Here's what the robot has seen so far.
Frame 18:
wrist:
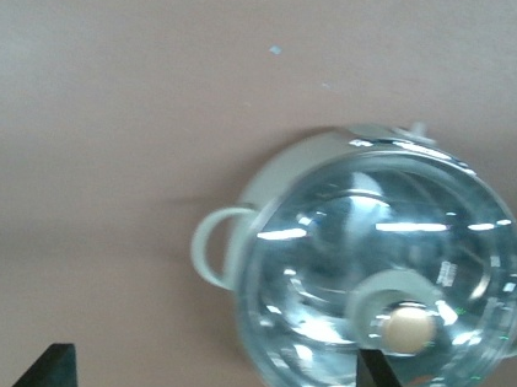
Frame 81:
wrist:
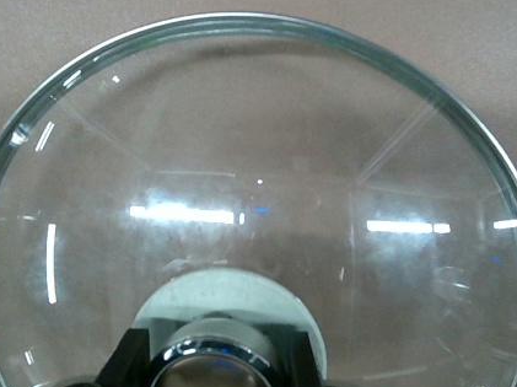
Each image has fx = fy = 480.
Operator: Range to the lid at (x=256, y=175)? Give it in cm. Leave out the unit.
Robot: 23.9
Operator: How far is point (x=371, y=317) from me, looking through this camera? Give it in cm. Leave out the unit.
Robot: 25.0
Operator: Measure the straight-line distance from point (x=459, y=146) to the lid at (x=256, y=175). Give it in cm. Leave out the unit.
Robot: 10.0
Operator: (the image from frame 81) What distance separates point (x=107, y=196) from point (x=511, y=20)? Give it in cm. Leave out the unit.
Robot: 20.7
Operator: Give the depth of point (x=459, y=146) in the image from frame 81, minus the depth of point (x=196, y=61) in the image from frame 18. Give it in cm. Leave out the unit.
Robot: -24.1
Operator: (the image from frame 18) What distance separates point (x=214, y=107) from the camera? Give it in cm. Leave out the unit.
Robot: 48.3
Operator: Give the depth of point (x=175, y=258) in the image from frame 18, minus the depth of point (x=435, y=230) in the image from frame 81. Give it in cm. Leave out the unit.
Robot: 27.5
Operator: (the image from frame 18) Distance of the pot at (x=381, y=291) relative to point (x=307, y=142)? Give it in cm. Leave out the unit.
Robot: 16.0
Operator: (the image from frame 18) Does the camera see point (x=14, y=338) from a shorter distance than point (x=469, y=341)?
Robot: No.
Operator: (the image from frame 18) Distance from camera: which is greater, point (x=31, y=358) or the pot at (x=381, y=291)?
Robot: point (x=31, y=358)
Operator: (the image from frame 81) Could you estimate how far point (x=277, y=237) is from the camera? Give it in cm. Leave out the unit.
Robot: 24.3
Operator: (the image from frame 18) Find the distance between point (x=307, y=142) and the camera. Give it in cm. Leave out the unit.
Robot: 44.7
